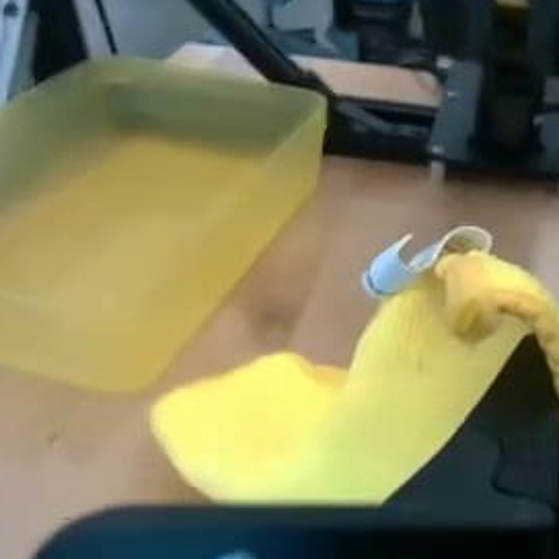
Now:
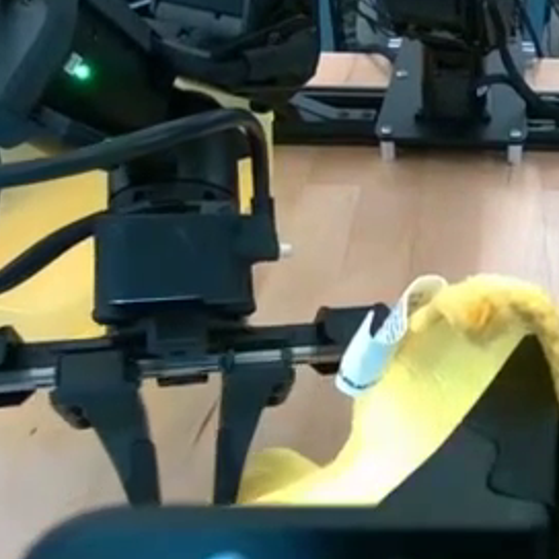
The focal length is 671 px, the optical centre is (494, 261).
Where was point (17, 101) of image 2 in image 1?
moved
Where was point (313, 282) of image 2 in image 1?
[358, 301]
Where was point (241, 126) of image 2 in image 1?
moved
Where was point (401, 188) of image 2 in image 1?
[449, 211]
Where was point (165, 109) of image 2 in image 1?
moved
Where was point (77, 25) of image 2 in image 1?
moved
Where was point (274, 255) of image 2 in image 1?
moved
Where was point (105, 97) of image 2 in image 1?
moved
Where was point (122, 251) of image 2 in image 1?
moved
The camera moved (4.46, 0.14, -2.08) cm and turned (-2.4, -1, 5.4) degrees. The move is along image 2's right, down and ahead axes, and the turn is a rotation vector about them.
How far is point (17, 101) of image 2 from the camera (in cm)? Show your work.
Same point in image 1: it moved, so can't triangulate
Depth ≈ 21.4 cm
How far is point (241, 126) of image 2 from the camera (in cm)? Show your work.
Same point in image 1: it moved, so can't triangulate
Depth ≈ 27.2 cm
